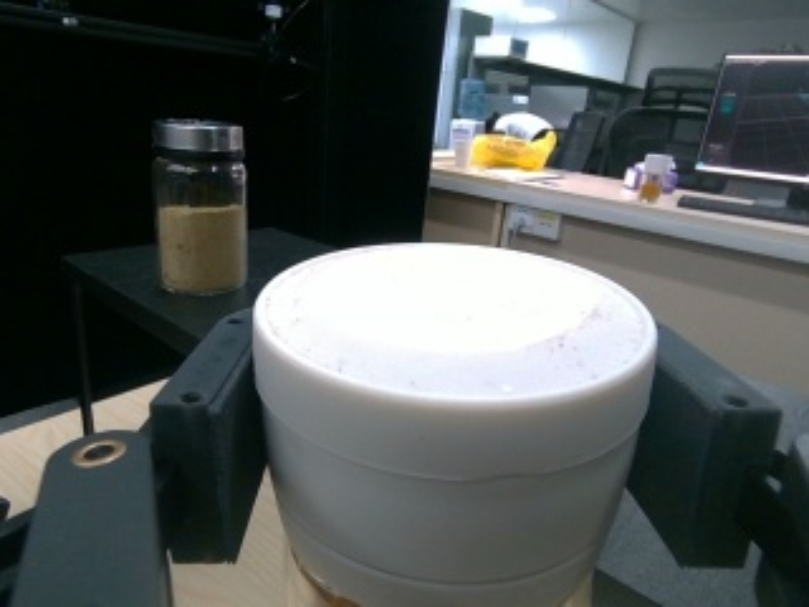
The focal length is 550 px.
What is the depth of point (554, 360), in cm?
6.6
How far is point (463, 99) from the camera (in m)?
4.64
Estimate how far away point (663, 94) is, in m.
2.19
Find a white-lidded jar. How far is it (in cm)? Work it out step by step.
Position in the image: (456, 357)
Edges: (266, 424), (638, 424)
Size in the image = 638 - 266 = 372 px
True size ≈ 4.8 cm
Distance = focal length · true size / size in the image = 550 · 4.8 / 372 = 7.1 cm
